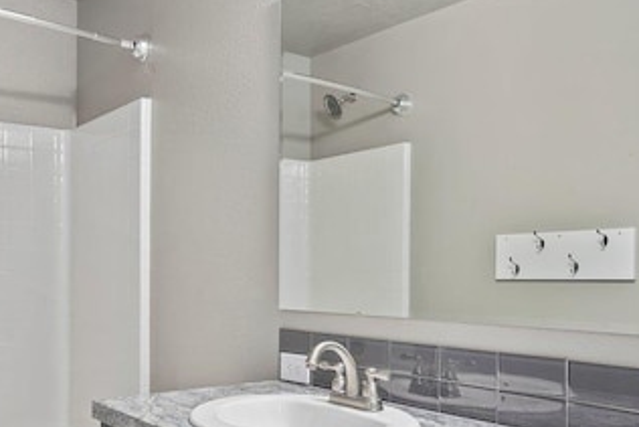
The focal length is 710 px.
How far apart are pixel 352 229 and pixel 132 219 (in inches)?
46.9

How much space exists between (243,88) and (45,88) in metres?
1.55

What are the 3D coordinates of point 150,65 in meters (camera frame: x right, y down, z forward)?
(-0.66, -0.56, 2.77)

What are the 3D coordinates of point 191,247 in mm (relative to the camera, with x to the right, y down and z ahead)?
(-453, 123, 2471)

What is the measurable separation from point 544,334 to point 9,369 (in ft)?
8.28

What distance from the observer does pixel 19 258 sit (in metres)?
3.17

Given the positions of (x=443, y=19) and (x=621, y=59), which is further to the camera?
(x=443, y=19)

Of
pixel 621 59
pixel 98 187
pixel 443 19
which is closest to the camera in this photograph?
pixel 621 59

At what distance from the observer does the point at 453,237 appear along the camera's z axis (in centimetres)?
162

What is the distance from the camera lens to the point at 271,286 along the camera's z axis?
83.9 inches

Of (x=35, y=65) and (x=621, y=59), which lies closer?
(x=621, y=59)

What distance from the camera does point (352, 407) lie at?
1589 mm

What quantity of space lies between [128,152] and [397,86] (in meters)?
1.41

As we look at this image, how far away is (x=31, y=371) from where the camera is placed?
3144 mm

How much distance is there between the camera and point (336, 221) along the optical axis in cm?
194

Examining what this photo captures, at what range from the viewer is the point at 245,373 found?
7.17 ft

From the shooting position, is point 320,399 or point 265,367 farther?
point 265,367

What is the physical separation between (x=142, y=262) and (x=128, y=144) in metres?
0.49

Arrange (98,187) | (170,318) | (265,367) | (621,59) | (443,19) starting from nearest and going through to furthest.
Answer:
(621,59) → (443,19) → (265,367) → (170,318) → (98,187)

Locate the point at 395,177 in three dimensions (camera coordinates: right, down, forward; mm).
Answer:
(184, -86, 1781)

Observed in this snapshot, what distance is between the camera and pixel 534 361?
142cm

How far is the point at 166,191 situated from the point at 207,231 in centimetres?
33

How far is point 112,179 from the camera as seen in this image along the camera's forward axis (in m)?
2.95
